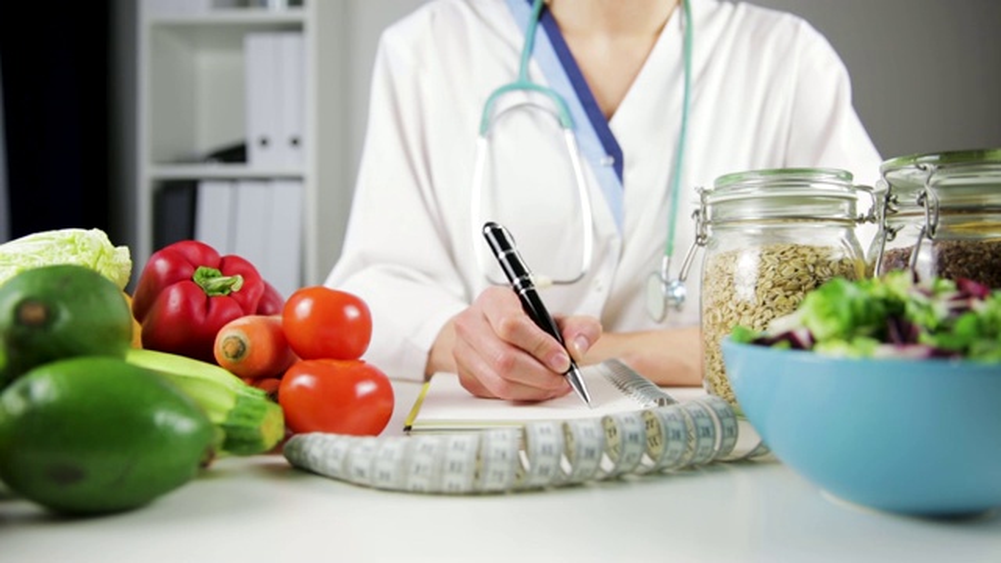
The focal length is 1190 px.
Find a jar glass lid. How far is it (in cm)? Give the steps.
Pixel: (782, 196)
Opposite edges: (701, 199), (868, 191)
Size in the image = sqrt((868 - 701)**2 + (199 - 191)**2) = 167 px
Physical size ~ 11.7 cm
Depth = focal length * physical size / size in the image = 1190 * 11.7 / 167 = 83.4 cm
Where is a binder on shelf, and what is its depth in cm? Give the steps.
Pixel: (274, 97)
Opposite edges: (274, 164), (276, 32)
Size in the image = sqrt((276 - 274)**2 + (164 - 32)**2) = 132 px
Physical size ~ 26.0 cm
Depth = focal length * physical size / size in the image = 1190 * 26.0 / 132 = 234.4 cm
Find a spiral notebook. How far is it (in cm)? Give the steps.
Pixel: (498, 413)
Opposite edges: (410, 413), (698, 388)
Size in the image = sqrt((698 - 410)**2 + (413 - 388)**2) = 289 px
Physical size ~ 20.9 cm
Depth = focal length * physical size / size in the image = 1190 * 20.9 / 289 = 86.1 cm
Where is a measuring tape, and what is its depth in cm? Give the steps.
Pixel: (532, 452)
Opposite edges: (297, 466), (762, 443)
Size in the image = sqrt((762 - 297)**2 + (466 - 443)**2) = 466 px
Physical size ~ 26.7 cm
Depth = focal length * physical size / size in the image = 1190 * 26.7 / 466 = 68.2 cm
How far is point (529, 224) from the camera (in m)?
1.429
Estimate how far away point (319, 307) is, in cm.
82.7
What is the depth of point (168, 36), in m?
2.374
